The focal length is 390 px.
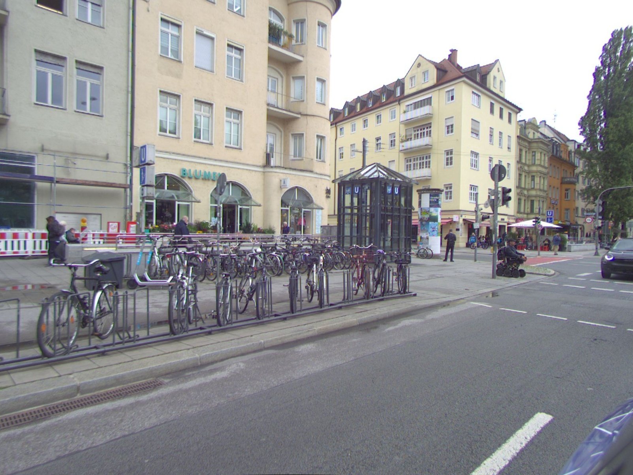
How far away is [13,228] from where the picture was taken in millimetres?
15233

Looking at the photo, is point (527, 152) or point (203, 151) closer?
point (203, 151)

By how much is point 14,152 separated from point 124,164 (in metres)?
4.43

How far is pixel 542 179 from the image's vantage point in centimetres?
5691

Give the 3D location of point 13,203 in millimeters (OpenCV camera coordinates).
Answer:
(-12293, -1318, 15182)

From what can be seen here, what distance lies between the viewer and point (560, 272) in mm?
16598

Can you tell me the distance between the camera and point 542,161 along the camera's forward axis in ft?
186

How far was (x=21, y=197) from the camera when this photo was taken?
603 inches

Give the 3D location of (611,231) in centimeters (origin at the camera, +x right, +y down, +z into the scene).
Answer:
(3807, -77, 5341)

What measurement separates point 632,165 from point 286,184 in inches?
2130

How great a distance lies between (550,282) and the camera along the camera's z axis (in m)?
13.0

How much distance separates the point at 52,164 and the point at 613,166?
6719 cm

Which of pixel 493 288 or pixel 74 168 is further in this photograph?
pixel 74 168

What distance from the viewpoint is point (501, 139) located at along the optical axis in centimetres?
4993

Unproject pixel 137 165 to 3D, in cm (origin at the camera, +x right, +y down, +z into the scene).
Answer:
(-719, -279, 1529)

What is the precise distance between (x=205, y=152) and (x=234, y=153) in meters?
1.91

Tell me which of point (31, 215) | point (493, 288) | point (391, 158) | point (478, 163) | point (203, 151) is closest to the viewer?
point (493, 288)

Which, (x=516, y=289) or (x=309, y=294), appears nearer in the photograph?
(x=309, y=294)

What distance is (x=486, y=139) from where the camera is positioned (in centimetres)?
4692

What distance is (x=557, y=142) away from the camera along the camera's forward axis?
216ft

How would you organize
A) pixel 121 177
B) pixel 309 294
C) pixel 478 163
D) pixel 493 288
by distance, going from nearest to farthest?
pixel 309 294 → pixel 493 288 → pixel 121 177 → pixel 478 163

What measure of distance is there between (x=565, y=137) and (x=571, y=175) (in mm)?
11066

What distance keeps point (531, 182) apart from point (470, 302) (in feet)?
184
